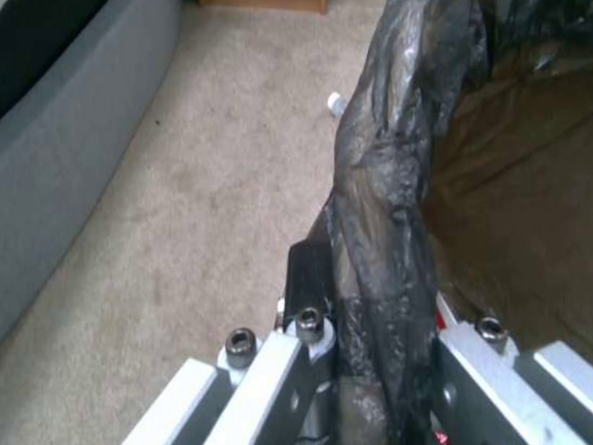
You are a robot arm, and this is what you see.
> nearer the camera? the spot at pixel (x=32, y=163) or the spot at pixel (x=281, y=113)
spot at pixel (x=32, y=163)
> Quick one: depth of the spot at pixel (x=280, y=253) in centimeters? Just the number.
63.1
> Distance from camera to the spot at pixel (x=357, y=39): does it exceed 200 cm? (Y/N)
N
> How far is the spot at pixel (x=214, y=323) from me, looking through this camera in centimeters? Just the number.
56.9
